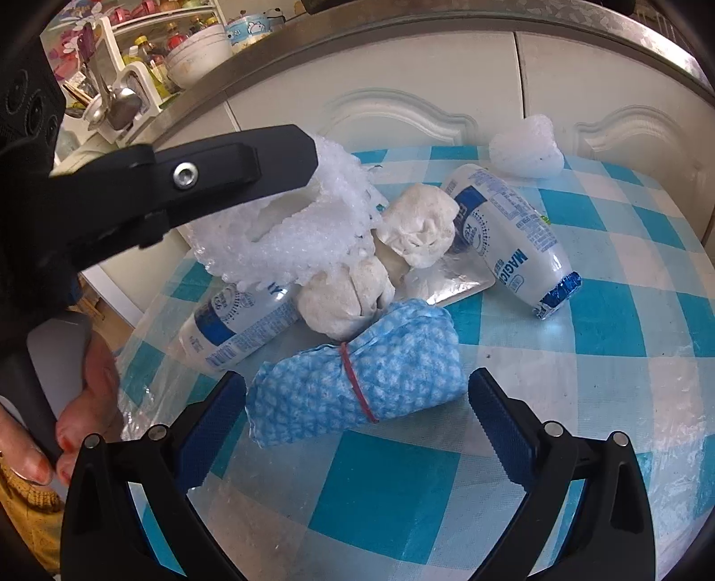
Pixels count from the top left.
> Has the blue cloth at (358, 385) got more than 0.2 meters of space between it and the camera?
No
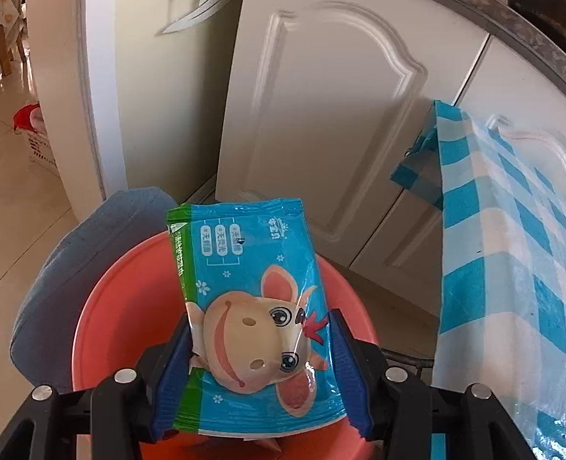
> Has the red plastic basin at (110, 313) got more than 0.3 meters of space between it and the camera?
No
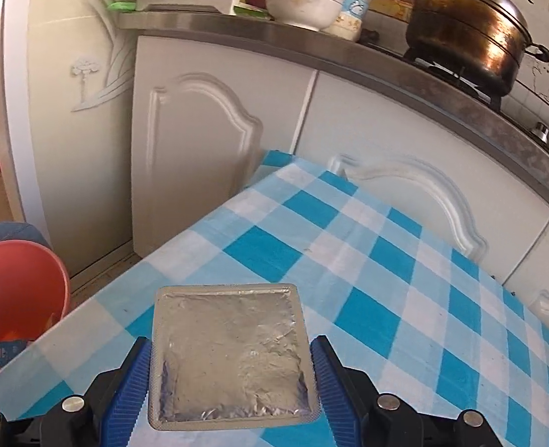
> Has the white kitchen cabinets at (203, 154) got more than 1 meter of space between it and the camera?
No
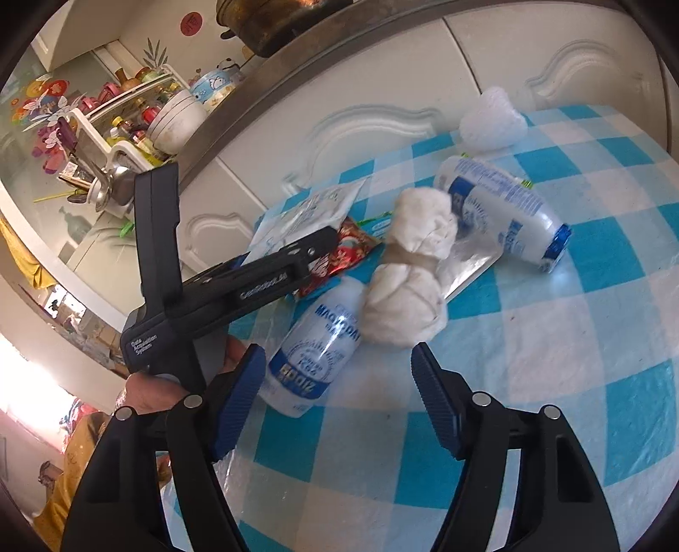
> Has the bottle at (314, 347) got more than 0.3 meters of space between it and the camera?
No
